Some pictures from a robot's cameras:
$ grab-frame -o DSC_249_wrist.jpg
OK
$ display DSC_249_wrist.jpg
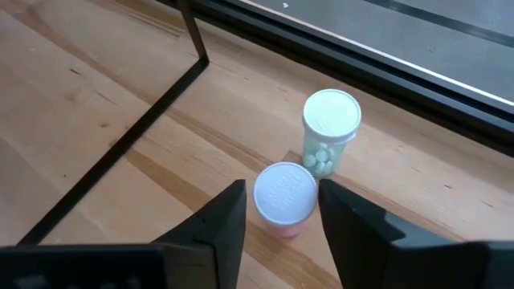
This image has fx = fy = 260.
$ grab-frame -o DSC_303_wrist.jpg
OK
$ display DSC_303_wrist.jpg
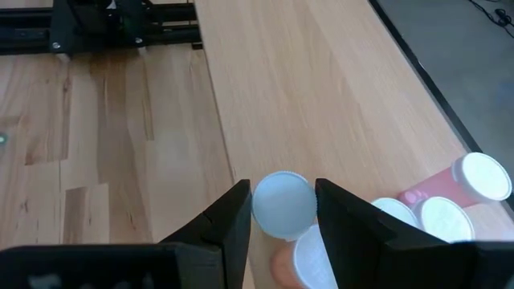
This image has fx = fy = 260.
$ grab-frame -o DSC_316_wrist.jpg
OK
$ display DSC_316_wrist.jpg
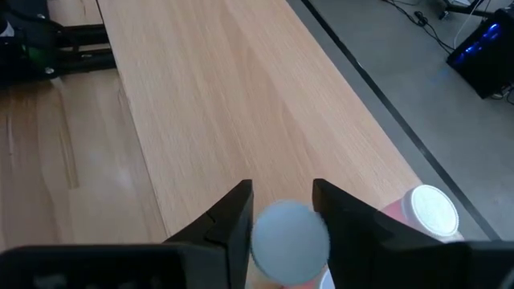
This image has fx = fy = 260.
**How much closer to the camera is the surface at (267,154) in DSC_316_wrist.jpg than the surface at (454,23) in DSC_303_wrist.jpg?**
1894 mm.

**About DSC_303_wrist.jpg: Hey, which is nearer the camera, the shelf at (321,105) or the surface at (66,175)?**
The shelf at (321,105).

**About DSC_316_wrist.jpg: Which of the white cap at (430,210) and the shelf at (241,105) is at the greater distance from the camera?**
The shelf.

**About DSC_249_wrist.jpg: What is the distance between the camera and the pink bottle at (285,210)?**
Approx. 106 mm.

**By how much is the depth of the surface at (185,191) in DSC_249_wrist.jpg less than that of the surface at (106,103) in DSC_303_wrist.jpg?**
178 mm.

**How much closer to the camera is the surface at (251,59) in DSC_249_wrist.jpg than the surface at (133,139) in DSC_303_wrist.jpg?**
114 mm.

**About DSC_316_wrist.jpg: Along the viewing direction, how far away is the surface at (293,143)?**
Approx. 201 mm.

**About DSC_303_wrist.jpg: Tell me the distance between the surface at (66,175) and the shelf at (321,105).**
Approx. 296 mm.

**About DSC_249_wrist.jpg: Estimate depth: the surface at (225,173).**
Approx. 174 mm.

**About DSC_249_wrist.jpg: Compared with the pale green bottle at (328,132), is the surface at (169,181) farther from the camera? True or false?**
True.

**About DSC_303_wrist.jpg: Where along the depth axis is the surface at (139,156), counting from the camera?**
Approx. 322 mm.

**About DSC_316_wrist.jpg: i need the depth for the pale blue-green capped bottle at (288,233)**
Approx. 82 mm.

